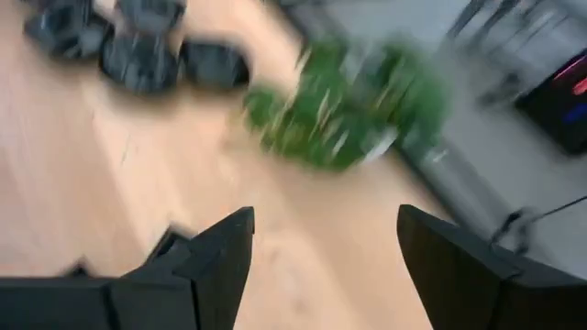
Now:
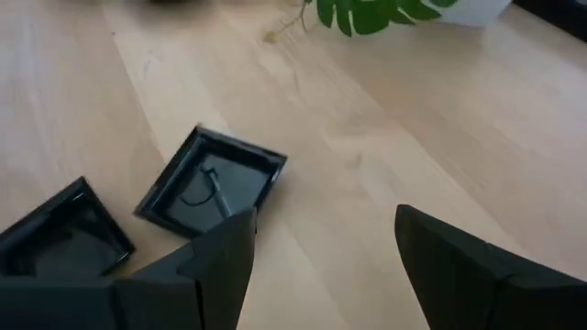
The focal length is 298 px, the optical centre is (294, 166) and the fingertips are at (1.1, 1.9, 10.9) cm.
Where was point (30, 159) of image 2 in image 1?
[19, 235]
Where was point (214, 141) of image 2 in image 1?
[184, 240]
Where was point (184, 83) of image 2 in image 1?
[158, 180]
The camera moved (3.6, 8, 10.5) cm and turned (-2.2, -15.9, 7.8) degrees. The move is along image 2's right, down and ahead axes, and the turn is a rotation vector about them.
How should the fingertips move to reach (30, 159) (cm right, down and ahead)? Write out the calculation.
Same point in image 1: (19, 235)
Lens distortion: small
With the camera's turn undone = (19, 235) rotated by (2.2, 15.9, -7.8) degrees = (153, 237)
Shift in x = 153 − 30 = 123 px
Pixels from centre = 153 − 294 = -141 px
Depth = (focal length × move right − pixels from centre × move ahead) ÷ shift = (298 × 3.6 − (-141) × 10.5) ÷ 123 = (1072.8 − (-1480.5)) ÷ 123 = 2553.3 ÷ 123 = 20.8 cm
Right of the camera ≈ -18.7 cm
Down from the camera ≈ -0.5 cm
Offset = (right, down, depth) − fingertips = (-18.7, -0.5, 20.8) − (1.1, 1.9, 10.9) = (-19.8, -2.4, 9.9) cm
Between the fingers? no
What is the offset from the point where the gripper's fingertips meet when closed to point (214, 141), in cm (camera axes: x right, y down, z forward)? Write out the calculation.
Same point in image 1: (184, 240)
Lens distortion: small
With the camera's turn undone = (184, 240) rotated by (2.2, 15.9, -7.8) degrees = (281, 232)
Shift in y = 232 − 141 = 91 px
Pixels from centre = 232 − 166 = 66 px
Depth = (focal length × move down − pixels from centre × move ahead) ÷ shift = (298 × 8 − 66 × 10.5) ÷ 91 = (2384 − 693) ÷ 91 = 1691 ÷ 91 = 18.6 cm
Right of the camera = (x − centre x) × depth ÷ focal length = (214 − 294) × 18.6 ÷ 298 = -5.0 cm
Down from the camera = (y − centre y) × depth ÷ focal length = (141 − 166) × 18.6 ÷ 298 = -1.6 cm
Offset = (right, down, depth) − fingertips = (-5.0, -1.6, 18.6) − (1.1, 1.9, 10.9) = (-6.1, -3.5, 7.7) cm
Between the fingers? no
